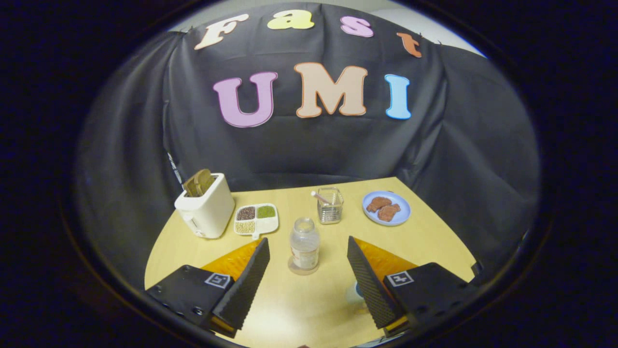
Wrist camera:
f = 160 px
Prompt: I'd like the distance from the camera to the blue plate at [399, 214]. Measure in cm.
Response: Approximately 50.8 cm

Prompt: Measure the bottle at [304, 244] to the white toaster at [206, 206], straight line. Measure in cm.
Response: Approximately 30.0 cm

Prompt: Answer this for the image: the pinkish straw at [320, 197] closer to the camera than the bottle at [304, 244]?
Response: No

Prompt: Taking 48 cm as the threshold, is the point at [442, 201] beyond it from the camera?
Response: Yes

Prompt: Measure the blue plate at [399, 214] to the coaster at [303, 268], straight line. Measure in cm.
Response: Approximately 39.6 cm

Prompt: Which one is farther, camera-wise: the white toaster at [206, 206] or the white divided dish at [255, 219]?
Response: The white divided dish

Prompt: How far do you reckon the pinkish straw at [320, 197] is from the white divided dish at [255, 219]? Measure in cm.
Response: Approximately 24.4 cm

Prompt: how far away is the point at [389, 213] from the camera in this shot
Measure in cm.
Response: Approximately 51.1 cm

